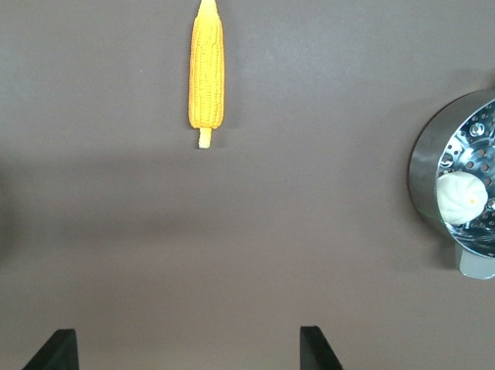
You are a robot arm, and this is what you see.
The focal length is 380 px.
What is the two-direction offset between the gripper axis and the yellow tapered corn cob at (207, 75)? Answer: right 0.4 centimetres and up 17.8 centimetres
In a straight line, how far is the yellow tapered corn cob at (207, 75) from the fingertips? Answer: about 41.2 centimetres
